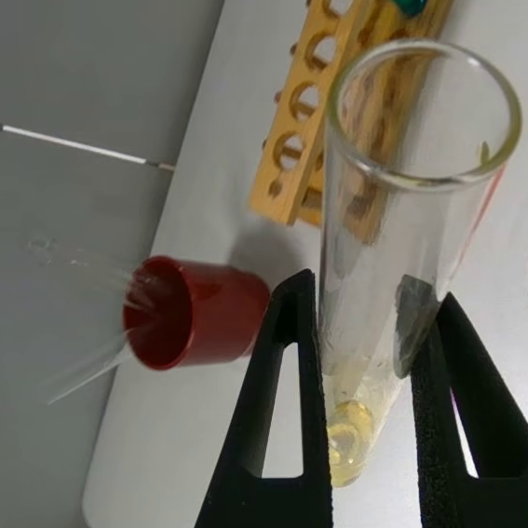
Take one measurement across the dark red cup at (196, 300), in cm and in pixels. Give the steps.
Physical size ≈ 7.2 cm
Edges: (187, 364), (202, 263)
Apparent size = sqrt((202 - 187)^2 + (364 - 263)^2) = 102 px
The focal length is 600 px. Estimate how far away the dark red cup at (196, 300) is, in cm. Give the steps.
Distance from the camera = focal length * physical size / apparent size = 600 * 7.2 / 102 = 42.4 cm
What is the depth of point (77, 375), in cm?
58.2
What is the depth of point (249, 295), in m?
0.458
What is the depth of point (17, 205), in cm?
47.1
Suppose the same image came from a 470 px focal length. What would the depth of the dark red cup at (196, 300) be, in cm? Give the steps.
Distance from the camera = focal length * physical size / apparent size = 470 * 7.2 / 102 = 33.2 cm
